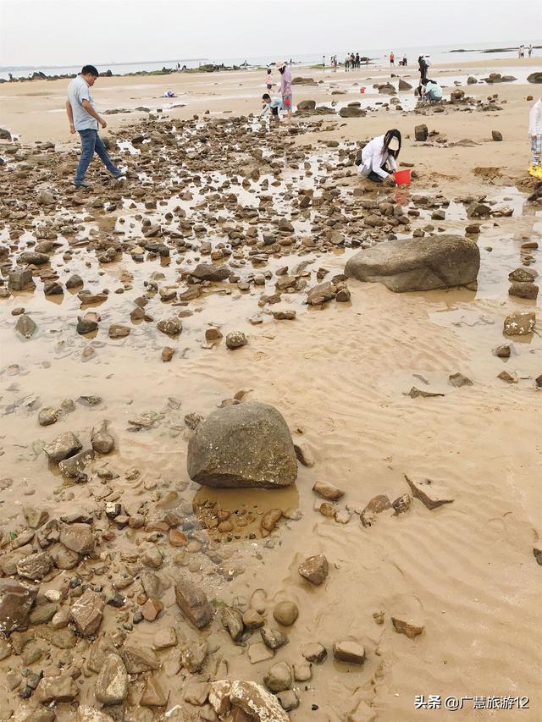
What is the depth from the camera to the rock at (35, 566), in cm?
294.3
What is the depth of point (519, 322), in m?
5.09
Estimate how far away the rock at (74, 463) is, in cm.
375.4
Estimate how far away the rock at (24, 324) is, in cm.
571.9
